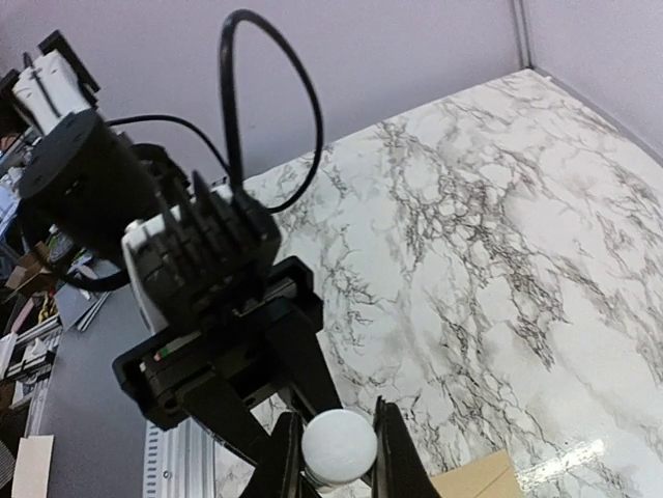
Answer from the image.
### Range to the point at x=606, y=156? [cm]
around 40.4 cm

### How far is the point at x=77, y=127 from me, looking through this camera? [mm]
around 142 mm

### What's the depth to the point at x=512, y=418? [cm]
around 27.5 cm

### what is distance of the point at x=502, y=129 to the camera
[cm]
around 52.6 cm

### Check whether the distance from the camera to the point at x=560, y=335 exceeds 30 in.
no

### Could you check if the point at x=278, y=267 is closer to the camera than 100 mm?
no

